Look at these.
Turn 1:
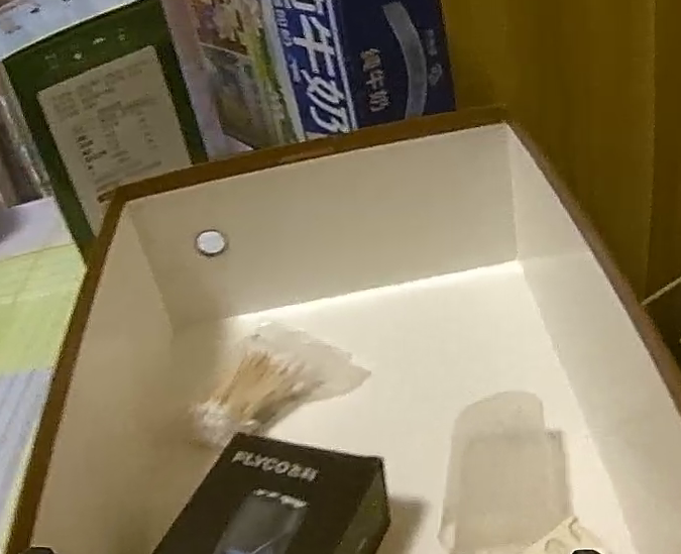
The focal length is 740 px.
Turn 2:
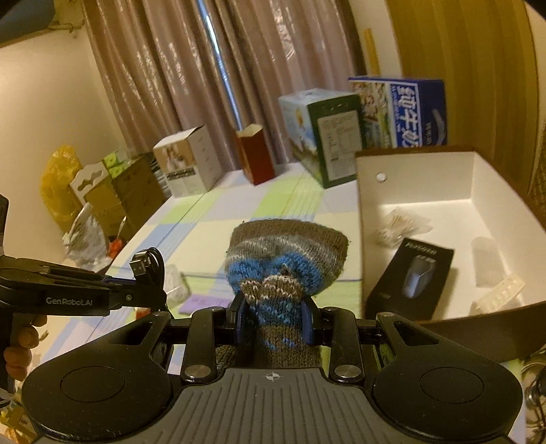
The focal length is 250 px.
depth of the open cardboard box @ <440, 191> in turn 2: 407 mm
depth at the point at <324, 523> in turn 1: 308 mm
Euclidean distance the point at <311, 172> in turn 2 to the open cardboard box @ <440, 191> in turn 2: 326 mm
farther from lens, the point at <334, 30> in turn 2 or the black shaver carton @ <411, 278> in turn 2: the point at <334, 30> in turn 2
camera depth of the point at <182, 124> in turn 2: 1524 mm
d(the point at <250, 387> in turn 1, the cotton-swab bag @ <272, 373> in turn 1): 17 mm
